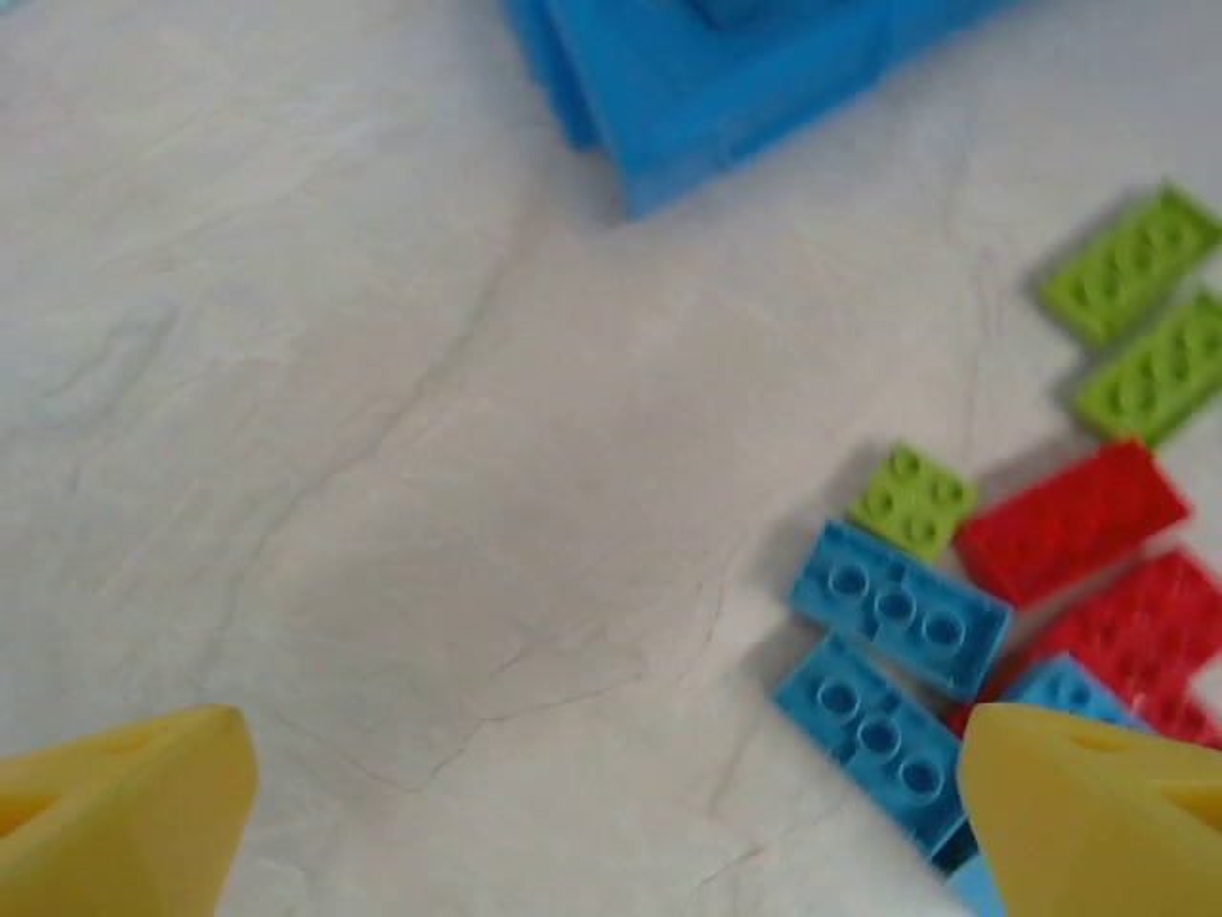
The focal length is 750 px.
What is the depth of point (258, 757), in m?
0.28
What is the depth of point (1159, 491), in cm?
23.7
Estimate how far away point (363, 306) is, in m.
0.33
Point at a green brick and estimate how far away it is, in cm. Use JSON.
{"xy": [1110, 285], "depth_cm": 27.1}
